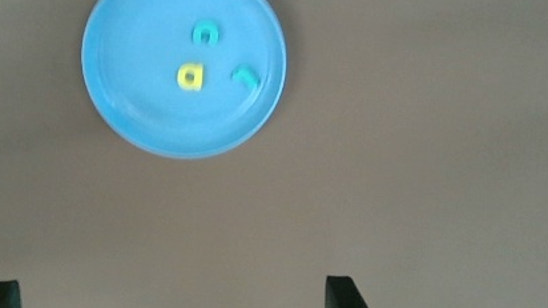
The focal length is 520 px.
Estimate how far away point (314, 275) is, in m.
0.611
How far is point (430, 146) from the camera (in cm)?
54.6
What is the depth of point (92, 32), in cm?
49.0
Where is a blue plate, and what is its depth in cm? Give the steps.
Position in the image: (185, 56)
Edges: (81, 58), (285, 58)
Size in pixels = 285 - 81 = 204 px
Real size ≈ 19.6 cm
Depth = focal length × real size / size in pixels = 520 × 19.6 / 204 = 50.0 cm
